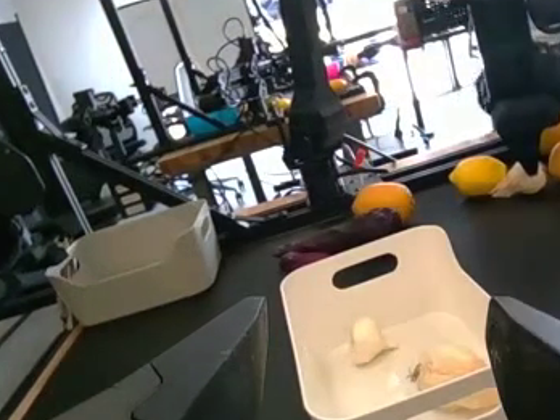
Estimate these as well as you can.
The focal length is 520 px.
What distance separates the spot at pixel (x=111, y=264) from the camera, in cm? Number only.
75.3
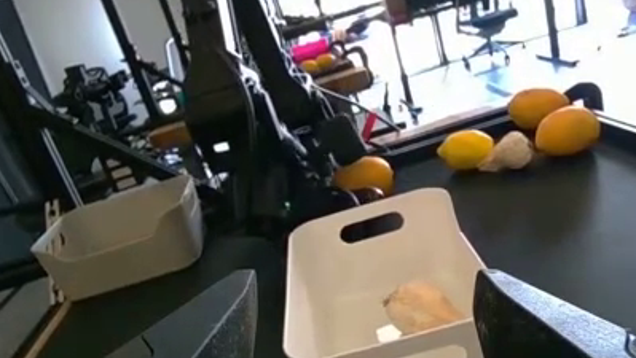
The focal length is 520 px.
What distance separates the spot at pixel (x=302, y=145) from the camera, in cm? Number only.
63.1
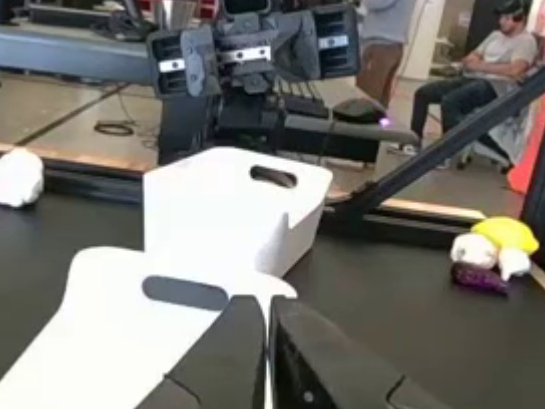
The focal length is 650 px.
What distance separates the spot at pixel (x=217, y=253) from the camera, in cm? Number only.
54.2
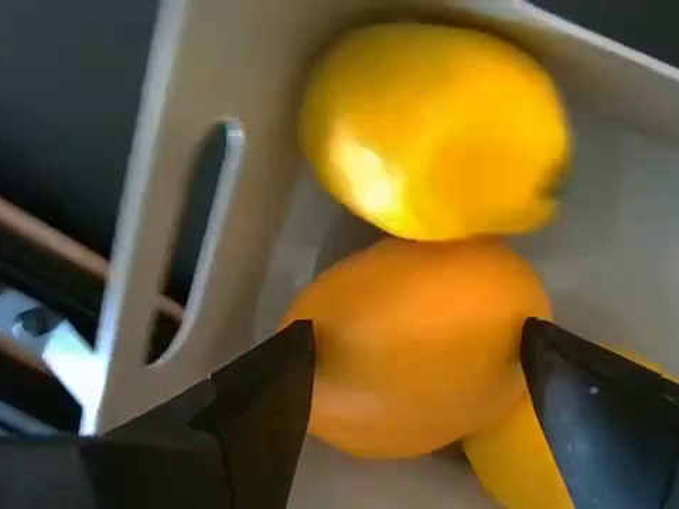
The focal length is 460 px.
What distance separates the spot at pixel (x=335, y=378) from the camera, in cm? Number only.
10.6
